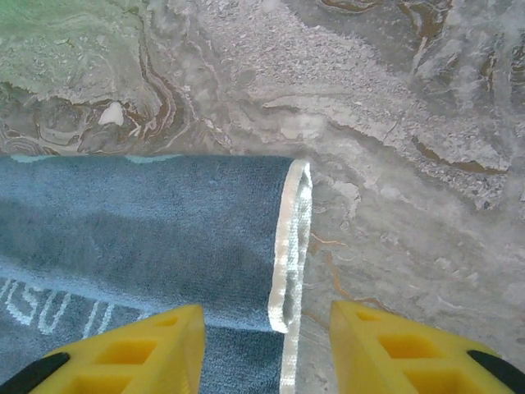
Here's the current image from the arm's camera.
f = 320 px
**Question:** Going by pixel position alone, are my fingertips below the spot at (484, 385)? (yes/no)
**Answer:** No.

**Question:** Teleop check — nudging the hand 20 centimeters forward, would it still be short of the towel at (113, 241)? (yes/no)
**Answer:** No.

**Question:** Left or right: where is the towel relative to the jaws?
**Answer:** Left.

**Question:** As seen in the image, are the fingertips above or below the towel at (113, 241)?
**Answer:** Below.

